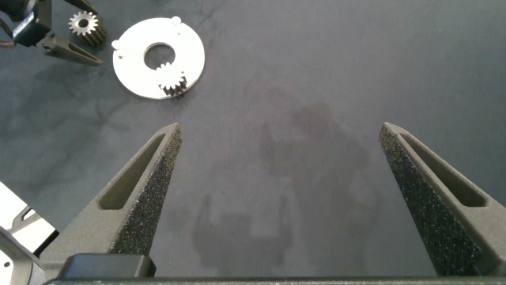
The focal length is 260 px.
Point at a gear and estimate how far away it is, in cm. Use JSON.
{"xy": [87, 27], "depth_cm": 38.1}
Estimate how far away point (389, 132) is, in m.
0.12
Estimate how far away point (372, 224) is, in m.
0.37
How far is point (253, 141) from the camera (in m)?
0.38
